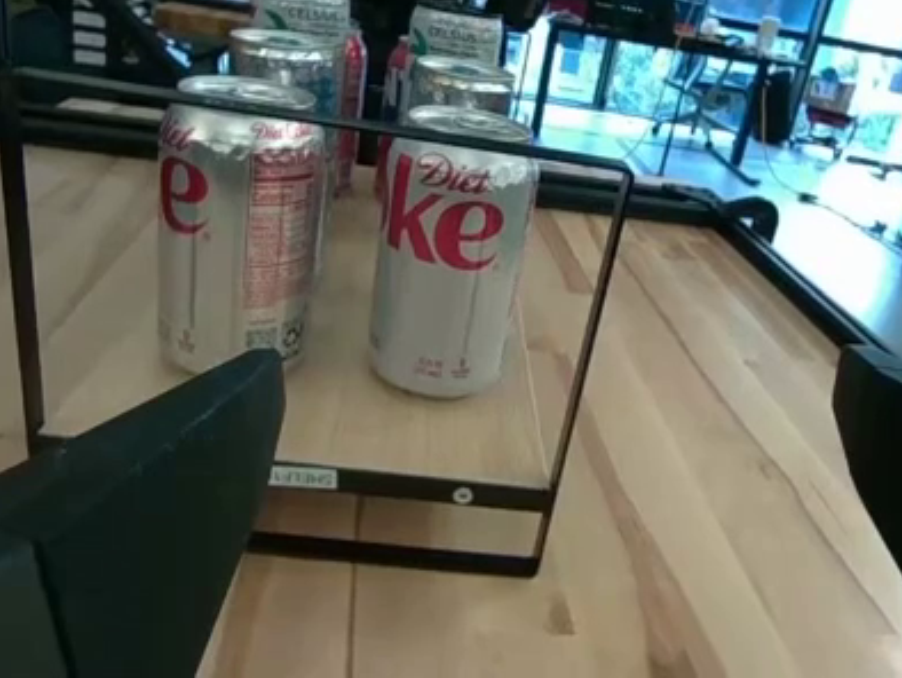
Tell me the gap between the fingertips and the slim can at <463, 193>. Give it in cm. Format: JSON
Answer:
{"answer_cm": 19.9}
